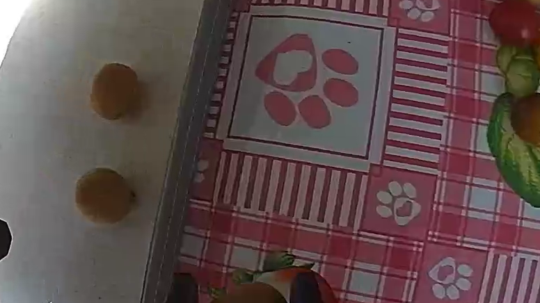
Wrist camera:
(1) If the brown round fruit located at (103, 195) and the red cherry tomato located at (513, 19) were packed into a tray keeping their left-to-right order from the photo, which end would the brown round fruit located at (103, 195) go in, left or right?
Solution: left
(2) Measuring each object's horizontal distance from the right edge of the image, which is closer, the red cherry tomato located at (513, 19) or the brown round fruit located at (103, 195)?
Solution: the red cherry tomato
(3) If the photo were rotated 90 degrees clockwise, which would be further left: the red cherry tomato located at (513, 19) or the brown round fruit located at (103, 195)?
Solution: the brown round fruit
